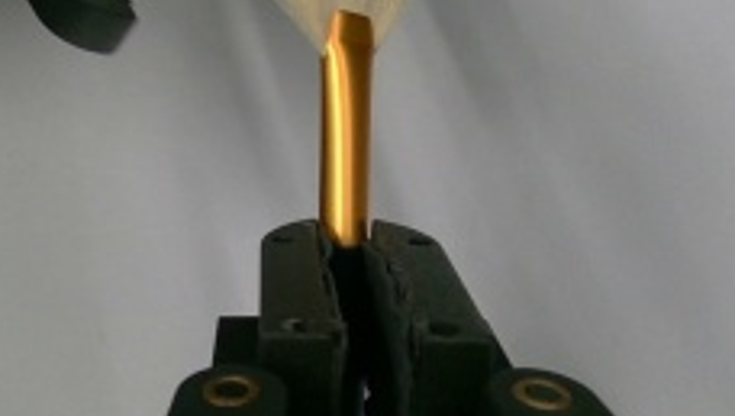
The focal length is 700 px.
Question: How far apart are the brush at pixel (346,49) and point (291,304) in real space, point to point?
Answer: 3.3 centimeters

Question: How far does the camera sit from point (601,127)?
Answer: 21.3 centimeters

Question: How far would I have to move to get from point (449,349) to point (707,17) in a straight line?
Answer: 19.6 centimeters

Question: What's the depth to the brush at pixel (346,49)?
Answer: 9.0 centimeters

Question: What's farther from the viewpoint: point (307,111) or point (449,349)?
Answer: point (307,111)

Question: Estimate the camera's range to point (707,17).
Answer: 22.9 centimeters

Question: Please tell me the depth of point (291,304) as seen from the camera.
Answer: 7.8 centimeters

